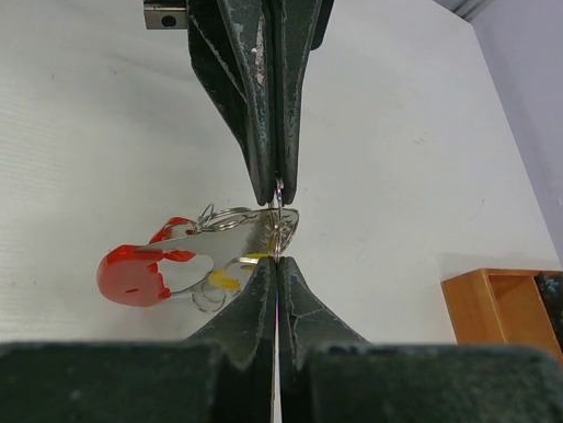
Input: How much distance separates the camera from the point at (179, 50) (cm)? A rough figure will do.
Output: 37
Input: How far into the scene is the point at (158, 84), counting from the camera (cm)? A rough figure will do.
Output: 34
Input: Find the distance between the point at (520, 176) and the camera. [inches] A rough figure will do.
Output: 25
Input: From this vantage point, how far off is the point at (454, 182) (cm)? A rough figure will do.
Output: 52
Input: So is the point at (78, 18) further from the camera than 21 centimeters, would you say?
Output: yes
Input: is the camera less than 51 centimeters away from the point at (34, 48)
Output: yes
